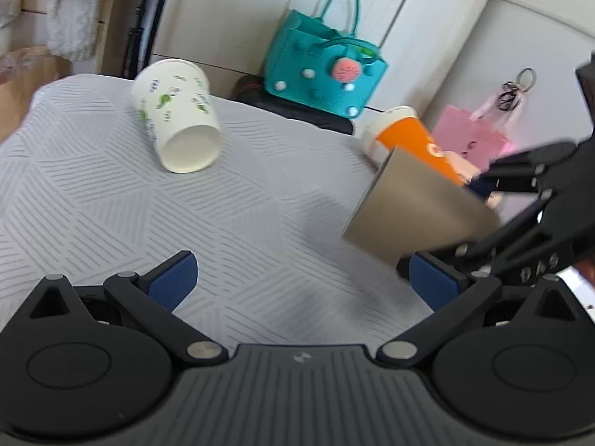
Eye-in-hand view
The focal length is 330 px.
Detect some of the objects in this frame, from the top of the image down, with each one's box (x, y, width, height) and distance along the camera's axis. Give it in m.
white paper cup: [132, 59, 90, 114], 0.240 m
pink bag: [432, 69, 103, 102], 0.951 m
orange paper cup: [361, 106, 103, 80], 0.372 m
brown paper bag: [343, 147, 157, 119], 0.197 m

